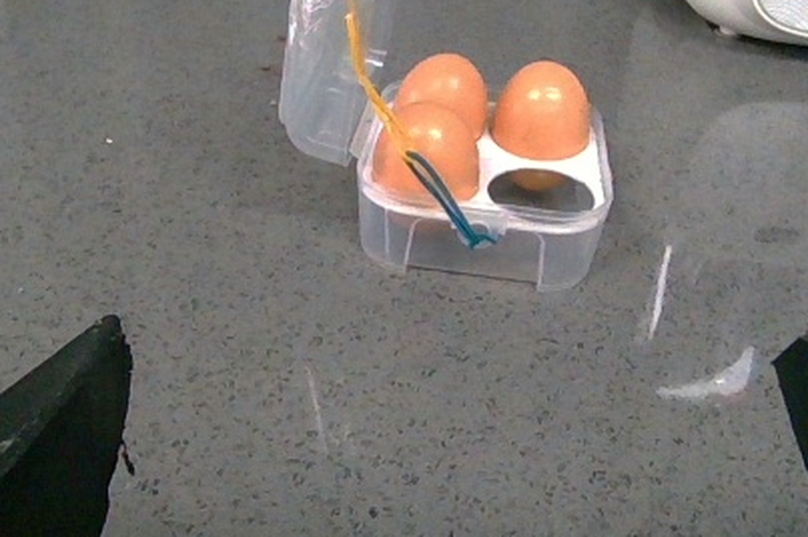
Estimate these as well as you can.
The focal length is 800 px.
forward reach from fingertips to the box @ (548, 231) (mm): 166
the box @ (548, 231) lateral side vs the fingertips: right
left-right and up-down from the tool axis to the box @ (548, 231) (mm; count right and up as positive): 52, -93
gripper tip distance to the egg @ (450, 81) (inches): 9.4
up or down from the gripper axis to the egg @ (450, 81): down
